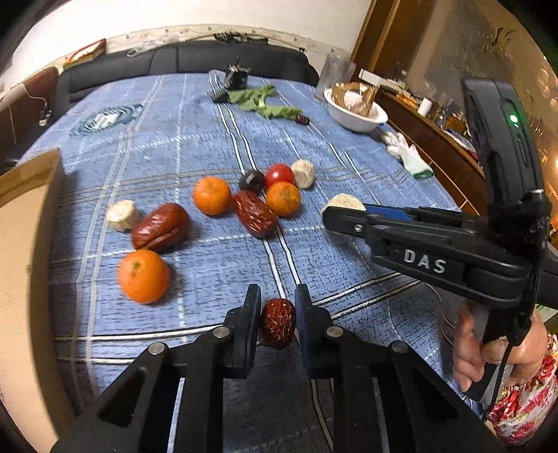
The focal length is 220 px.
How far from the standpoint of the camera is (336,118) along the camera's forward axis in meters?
0.40

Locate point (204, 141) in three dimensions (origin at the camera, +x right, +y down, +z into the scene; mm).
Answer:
(-94, -119, 243)

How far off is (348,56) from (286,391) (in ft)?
6.22

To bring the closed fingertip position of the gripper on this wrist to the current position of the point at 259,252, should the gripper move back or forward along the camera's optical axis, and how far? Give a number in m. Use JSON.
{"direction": "forward", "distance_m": 0.037}

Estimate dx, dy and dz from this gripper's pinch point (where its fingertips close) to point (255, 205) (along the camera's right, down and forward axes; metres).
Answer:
(-0.017, -0.058, 0.034)

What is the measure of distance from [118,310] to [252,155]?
0.717ft

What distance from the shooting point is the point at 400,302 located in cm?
16.2

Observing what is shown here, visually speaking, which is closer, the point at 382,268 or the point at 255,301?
the point at 255,301

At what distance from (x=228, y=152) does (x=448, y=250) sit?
24.4cm

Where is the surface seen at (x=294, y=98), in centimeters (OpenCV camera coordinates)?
(4.2, -34.5, 46.3)

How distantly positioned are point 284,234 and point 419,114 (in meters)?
0.85

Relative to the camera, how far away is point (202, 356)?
2.51 inches

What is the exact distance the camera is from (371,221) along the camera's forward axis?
0.12 m

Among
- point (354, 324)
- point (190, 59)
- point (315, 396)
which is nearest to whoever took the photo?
point (315, 396)

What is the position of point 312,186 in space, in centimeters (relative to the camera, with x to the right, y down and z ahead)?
(3.9, -5.4, 23.9)

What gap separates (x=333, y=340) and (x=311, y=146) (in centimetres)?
28.4

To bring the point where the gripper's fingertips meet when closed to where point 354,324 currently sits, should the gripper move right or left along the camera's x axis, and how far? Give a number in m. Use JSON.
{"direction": "right", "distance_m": 0.057}

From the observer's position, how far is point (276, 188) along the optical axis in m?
0.18

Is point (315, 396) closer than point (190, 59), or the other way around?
point (315, 396)

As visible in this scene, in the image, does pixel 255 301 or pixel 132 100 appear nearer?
pixel 255 301

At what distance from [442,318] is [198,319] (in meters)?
0.22

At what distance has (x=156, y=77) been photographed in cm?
43.1

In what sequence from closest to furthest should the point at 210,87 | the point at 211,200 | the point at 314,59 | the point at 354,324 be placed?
1. the point at 354,324
2. the point at 211,200
3. the point at 210,87
4. the point at 314,59

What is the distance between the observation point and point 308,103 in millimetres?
447

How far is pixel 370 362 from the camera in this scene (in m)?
0.06

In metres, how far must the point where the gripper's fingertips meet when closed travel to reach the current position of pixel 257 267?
0.03

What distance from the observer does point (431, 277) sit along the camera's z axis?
0.234 feet
